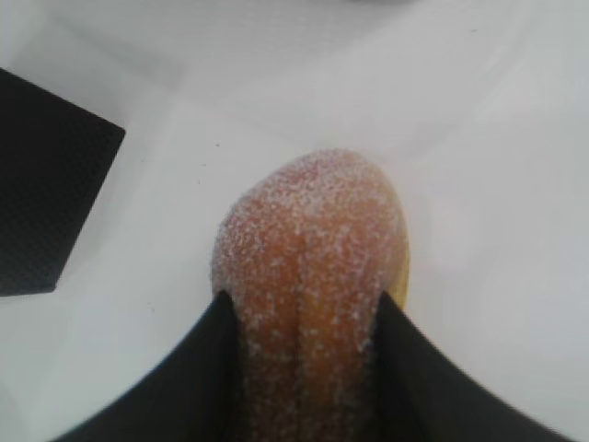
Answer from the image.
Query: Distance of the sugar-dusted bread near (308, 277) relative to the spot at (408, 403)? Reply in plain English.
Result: Looks like 33 millimetres.
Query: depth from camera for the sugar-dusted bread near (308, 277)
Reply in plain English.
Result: 96 millimetres or so.
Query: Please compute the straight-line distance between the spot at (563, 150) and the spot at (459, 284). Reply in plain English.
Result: Roughly 53 millimetres.
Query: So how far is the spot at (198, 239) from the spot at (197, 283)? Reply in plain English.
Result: roughly 16 millimetres
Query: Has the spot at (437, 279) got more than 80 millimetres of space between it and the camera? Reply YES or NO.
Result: YES
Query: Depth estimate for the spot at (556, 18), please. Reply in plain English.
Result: Maybe 149 millimetres.
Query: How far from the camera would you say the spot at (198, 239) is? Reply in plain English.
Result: Estimated at 168 millimetres.
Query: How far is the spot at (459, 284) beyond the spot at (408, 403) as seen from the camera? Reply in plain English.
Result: Approximately 75 millimetres.
